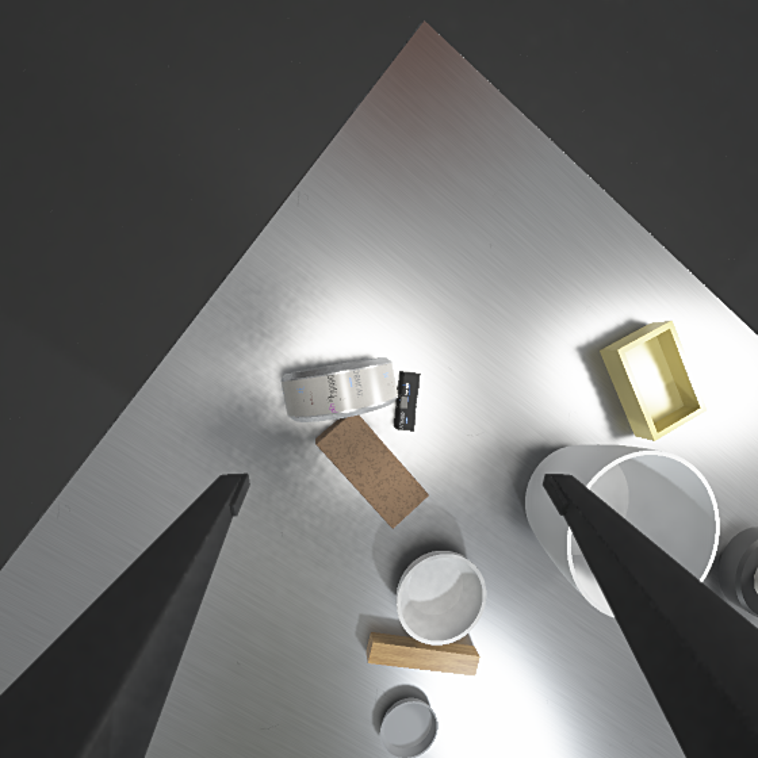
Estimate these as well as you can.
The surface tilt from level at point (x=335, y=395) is 9 deg.
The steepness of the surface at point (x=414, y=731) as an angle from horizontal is 0 deg.
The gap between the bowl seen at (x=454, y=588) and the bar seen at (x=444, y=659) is 14 mm.
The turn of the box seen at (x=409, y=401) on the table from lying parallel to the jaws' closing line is 84 deg.
